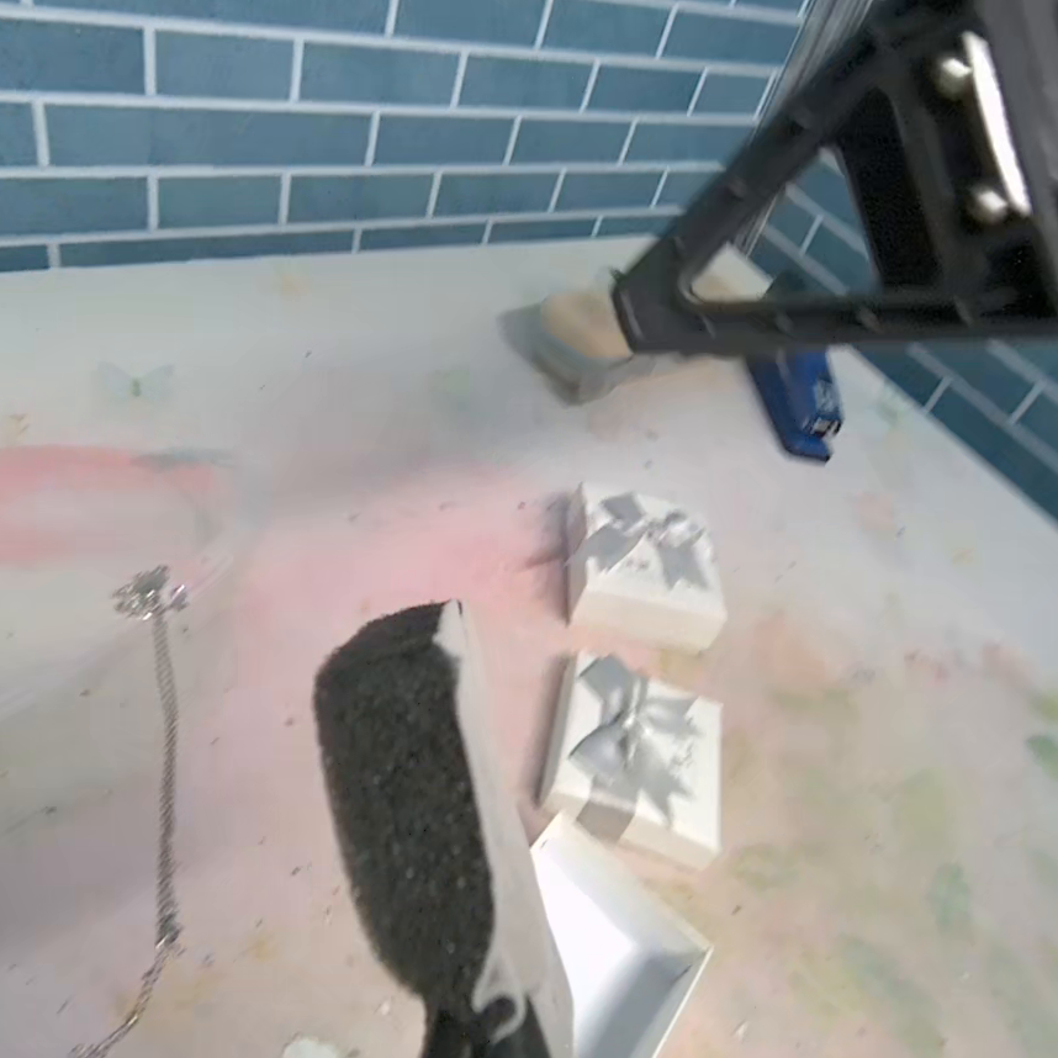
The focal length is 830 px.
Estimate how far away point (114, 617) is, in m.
0.360
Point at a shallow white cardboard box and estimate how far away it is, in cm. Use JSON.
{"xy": [628, 951], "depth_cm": 32.5}
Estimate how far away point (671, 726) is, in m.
0.378
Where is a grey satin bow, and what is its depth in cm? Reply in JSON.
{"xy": [620, 750], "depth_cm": 35.8}
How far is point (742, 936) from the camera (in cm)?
34.3
